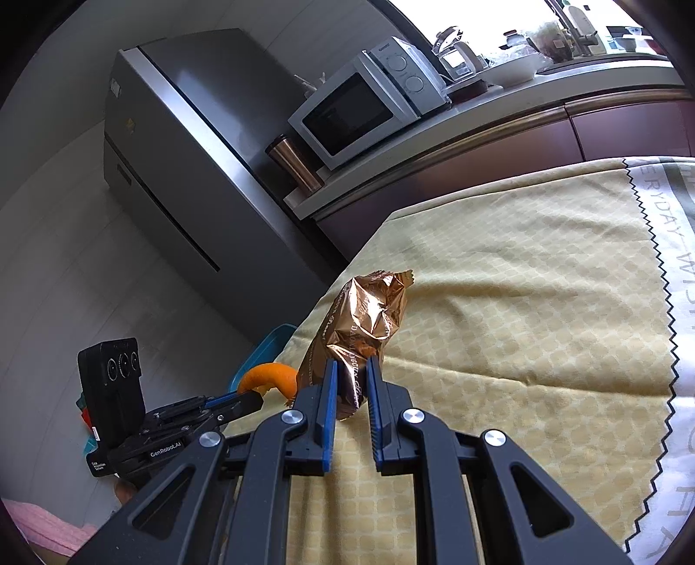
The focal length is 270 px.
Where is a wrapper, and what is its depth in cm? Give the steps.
Position in the image: (369, 321)
Opposite edges: (323, 320), (383, 349)
Apparent span = sqrt((383 - 323)^2 + (349 - 320)^2) = 67 px
Real span: about 3.6 cm
Depth = focal length * real span / apparent span = 270 * 3.6 / 67 = 14.5 cm
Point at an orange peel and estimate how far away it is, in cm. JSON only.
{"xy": [269, 378], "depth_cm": 19.4}
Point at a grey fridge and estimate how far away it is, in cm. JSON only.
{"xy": [182, 173], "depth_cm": 68.8}
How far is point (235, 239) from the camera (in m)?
0.84
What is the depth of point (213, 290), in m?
1.25
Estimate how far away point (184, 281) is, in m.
1.34
